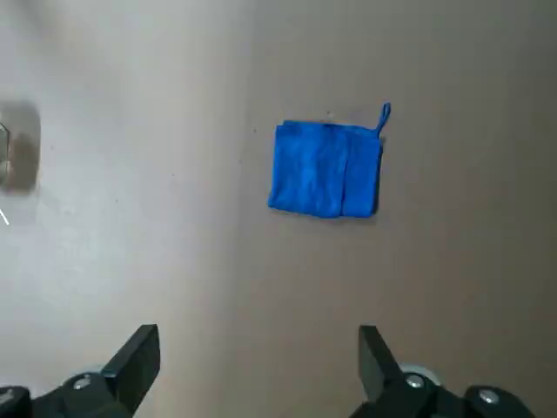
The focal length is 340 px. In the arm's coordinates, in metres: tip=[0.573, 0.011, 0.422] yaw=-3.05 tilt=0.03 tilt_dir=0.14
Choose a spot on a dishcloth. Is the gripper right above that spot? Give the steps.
Dishcloth: at (326, 168)
Going straight down, the gripper lands at: (282, 213)
Offset right in the picture ≈ 0.074 m
Offset up in the picture ≈ 0.076 m
Picture right, in the arm's axes = (cos(yaw), sin(yaw)) = (cos(-3.05), sin(-3.05)) = (-0.996, -0.091)
Picture up, in the arm's axes = (-sin(yaw), cos(yaw)) = (0.091, -0.996)
Move = offset right · picture right + offset up · picture up = 0.074 · (-0.996, -0.091) + 0.076 · (0.091, -0.996) = (-0.067, -0.082) m
Target = tip + move = (0.573, 0.011) + (-0.067, -0.082) = (0.506, -0.071) m
Distance to move = √((-0.067)² + (-0.082)²) = 0.106 m
Lined up (within 0.02 m)? 0.106 ≥ 0.02, so no
